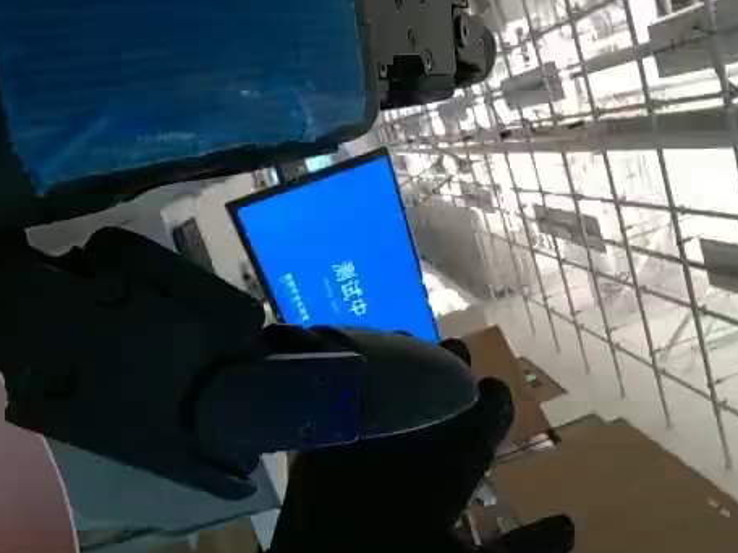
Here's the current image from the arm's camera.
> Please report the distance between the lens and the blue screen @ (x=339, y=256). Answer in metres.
1.188 m.
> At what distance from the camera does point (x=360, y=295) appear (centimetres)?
122.3 cm.
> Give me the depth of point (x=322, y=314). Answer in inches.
47.4 in.
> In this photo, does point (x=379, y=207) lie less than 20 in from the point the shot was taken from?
No.
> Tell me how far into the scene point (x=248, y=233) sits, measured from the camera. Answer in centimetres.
112.0 cm.
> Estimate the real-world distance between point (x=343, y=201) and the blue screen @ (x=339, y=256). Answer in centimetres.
10.3 cm.
